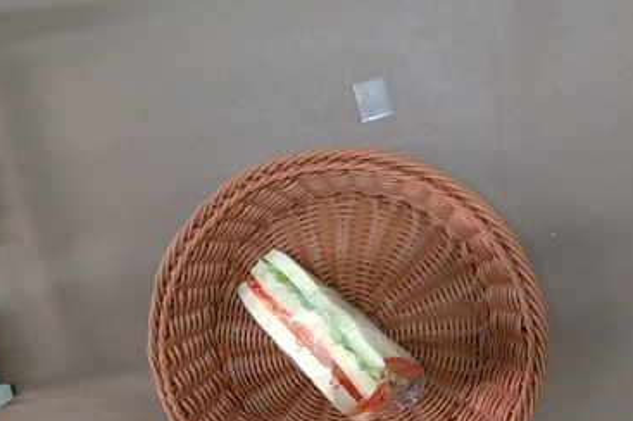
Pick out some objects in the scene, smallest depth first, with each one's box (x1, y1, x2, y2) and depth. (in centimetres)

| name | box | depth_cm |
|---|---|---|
| wrapped sandwich | [238, 250, 424, 421] | 43.2 |
| small white square sticker | [354, 78, 392, 123] | 52.1 |

